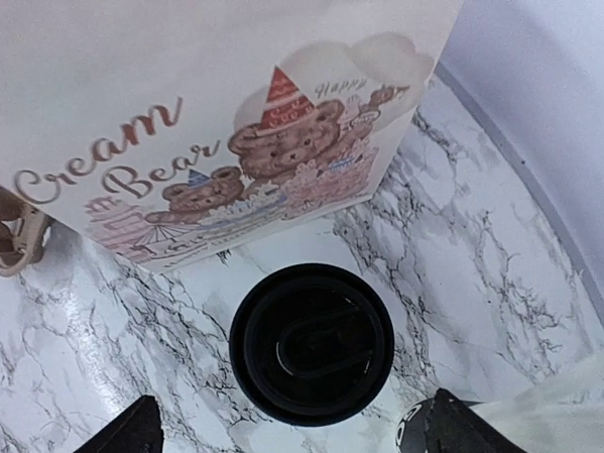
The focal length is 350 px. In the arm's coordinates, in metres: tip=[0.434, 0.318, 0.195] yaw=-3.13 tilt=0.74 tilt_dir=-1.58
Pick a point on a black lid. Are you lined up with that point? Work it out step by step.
Black lid: at (312, 335)
Spot straight below the gripper: (291, 385)
Offset right in the image ~ 0.010 m
Offset up in the image ~ 0.026 m
Image right, in the arm's axes = (cos(yaw), sin(yaw)) = (cos(-3.13), sin(-3.13)) = (-1.000, -0.012)
Image up, in the arm's axes = (-sin(yaw), cos(yaw)) = (0.012, -1.000)
Move = offset right * image right + offset up * image up = 0.010 * (-1.000, -0.012) + 0.026 * (0.012, -1.000) = (-0.010, -0.026) m
Goal = tip + move = (0.434, 0.318) + (-0.010, -0.026) = (0.424, 0.292) m
Distance to move = sqrt((-0.010)**2 + (-0.026)**2) = 0.028 m
Lined up (within 0.02 m)? 0.028 >= 0.02, so no
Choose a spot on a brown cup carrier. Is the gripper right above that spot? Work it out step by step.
Brown cup carrier: at (11, 227)
Spot straight below the gripper: (291, 385)
Offset right in the image ~ -0.306 m
Offset up in the image ~ 0.125 m
Image right, in the arm's axes = (cos(yaw), sin(yaw)) = (cos(-3.13), sin(-3.13)) = (-1.000, -0.012)
Image up, in the arm's axes = (-sin(yaw), cos(yaw)) = (0.012, -1.000)
Move = offset right * image right + offset up * image up = -0.306 * (-1.000, -0.012) + 0.125 * (0.012, -1.000) = (0.307, -0.121) m
Goal = tip + move = (0.434, 0.318) + (0.307, -0.121) = (0.741, 0.197) m
Distance to move = sqrt(0.307**2 + (-0.121)**2) = 0.330 m
Lined up (within 0.02 m)? 0.330 >= 0.02, so no
